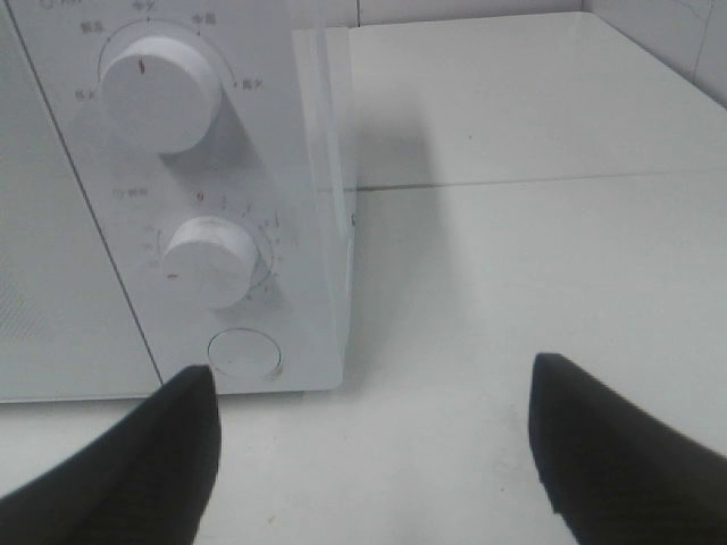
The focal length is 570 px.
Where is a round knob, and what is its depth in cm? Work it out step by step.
Position in the image: (210, 256)
Edge pixels: (170, 241), (250, 282)
Size in the image = sqrt((250 - 170)^2 + (282 - 241)^2) = 90 px
Real size: about 3.5 cm
Distance from the camera = focal length * real size / size in the image = 570 * 3.5 / 90 = 22.2 cm
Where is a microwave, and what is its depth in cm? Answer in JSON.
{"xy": [177, 161], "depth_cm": 22.1}
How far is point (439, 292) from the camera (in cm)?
38.5
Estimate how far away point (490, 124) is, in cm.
61.0
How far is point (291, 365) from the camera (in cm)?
28.4
